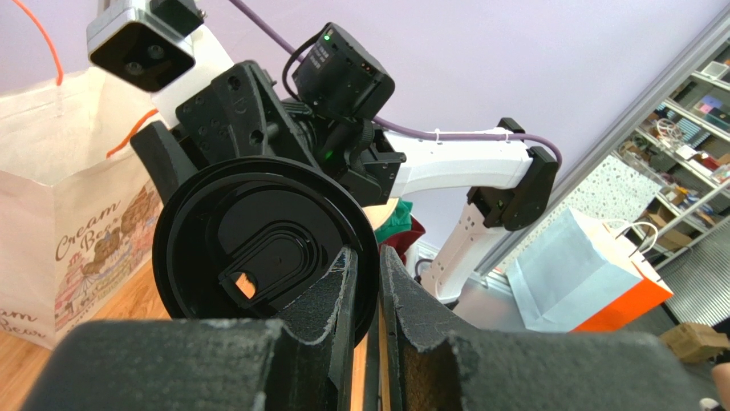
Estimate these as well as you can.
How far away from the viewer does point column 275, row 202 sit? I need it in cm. I'd estimate 14.0 centimeters.
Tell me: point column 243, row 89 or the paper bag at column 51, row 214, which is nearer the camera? That's point column 243, row 89.
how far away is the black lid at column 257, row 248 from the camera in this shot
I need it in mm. I'd say 150 millimeters.
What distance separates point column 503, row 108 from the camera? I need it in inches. Point column 503, row 108 sits about 31.4 inches away.
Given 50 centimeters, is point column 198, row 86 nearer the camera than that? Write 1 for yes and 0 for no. 1
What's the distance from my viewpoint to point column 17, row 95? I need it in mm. That's 369 millimeters.
